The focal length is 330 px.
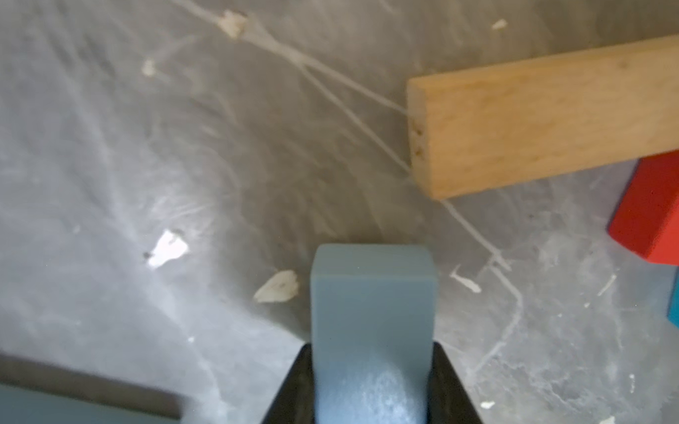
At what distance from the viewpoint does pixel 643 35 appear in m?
0.077

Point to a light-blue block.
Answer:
(371, 297)

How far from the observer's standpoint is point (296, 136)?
7.9cm

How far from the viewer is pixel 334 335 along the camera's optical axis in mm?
80

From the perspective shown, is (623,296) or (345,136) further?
(623,296)

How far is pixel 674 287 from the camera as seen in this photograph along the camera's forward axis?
120 millimetres

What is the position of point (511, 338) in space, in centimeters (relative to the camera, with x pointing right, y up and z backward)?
(6.1, -4.2, -11.9)

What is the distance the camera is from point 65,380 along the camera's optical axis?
102 mm

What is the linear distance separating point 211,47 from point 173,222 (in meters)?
0.040

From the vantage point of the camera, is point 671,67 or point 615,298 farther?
point 615,298

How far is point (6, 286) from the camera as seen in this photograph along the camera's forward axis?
87 millimetres

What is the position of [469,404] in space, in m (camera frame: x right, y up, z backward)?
(0.028, -0.038, -0.073)

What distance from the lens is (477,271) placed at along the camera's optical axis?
0.102 m

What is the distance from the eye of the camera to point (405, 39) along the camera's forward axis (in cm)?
7.2

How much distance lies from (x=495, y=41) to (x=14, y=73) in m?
0.101

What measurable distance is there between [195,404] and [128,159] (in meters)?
0.075

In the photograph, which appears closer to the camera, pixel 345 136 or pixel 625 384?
pixel 345 136

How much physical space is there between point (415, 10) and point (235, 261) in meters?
0.073
